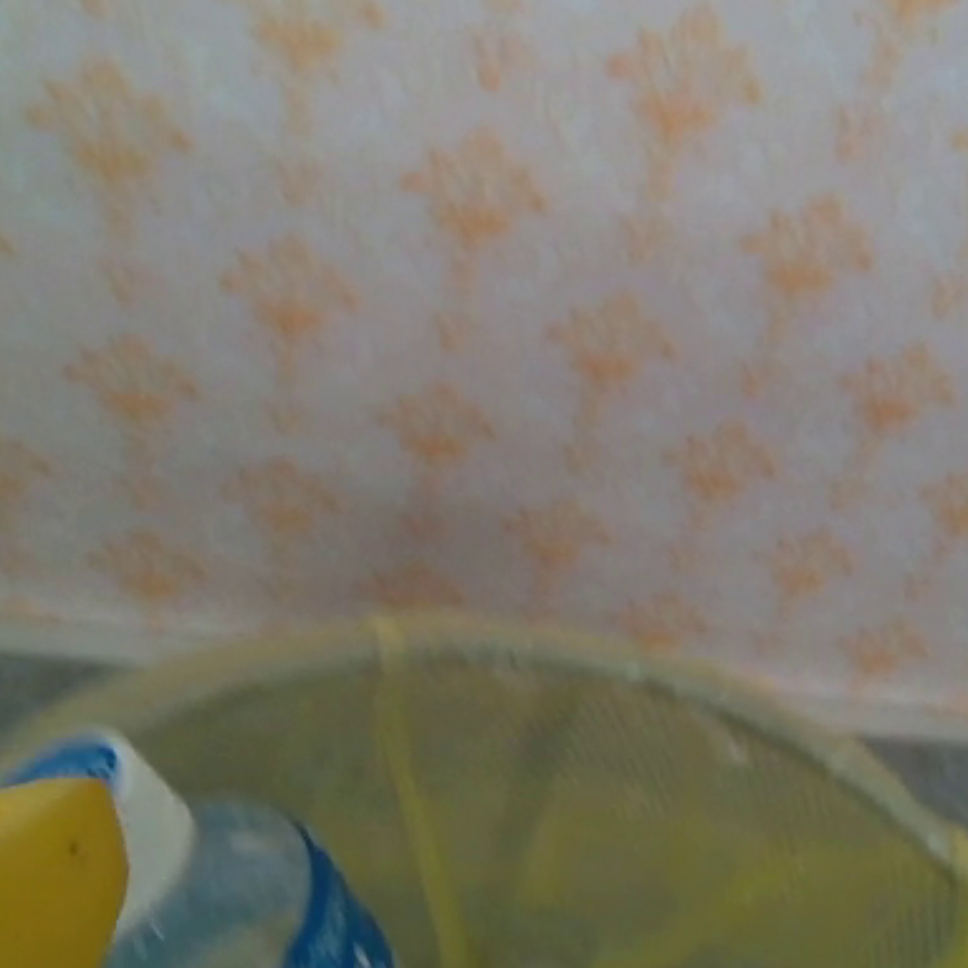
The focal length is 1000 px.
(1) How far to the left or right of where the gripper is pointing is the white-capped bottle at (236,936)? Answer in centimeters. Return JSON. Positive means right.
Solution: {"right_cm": -6.9}
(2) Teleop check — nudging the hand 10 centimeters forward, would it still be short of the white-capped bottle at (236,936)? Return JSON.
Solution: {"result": false}
